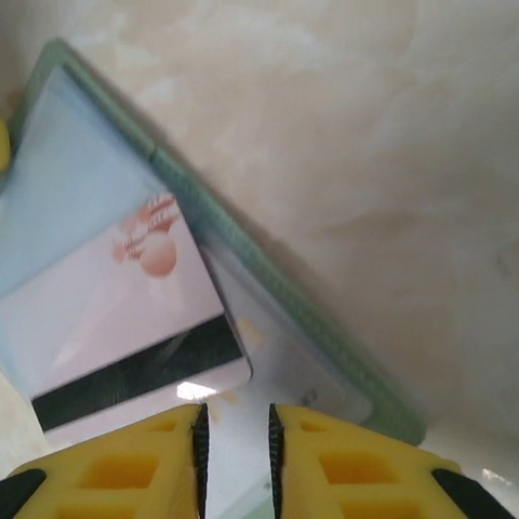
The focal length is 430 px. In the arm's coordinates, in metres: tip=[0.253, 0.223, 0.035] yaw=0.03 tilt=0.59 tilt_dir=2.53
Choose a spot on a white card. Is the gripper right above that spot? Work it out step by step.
White card: pixel (123, 324)
Going straight down, the gripper lands at: (281, 385)
Offset right in the image ~ -0.047 m
Offset up in the image ~ 0.013 m
Image right, in the arm's axes = (cos(yaw), sin(yaw)) = (cos(0.03), sin(0.03)) = (1.000, 0.030)
Image up, in the arm's axes = (-sin(yaw), cos(yaw)) = (-0.030, 1.000)
Move = offset right * image right + offset up * image up = -0.047 * (1.000, 0.030) + 0.013 * (-0.030, 1.000) = (-0.047, 0.012) m
Target = tip + move = (0.253, 0.223) + (-0.047, 0.012) = (0.206, 0.235) m
Distance to move = sqrt((-0.047)**2 + 0.012**2) = 0.049 m
Lined up (within 0.02 m)? 0.049 >= 0.02, so no
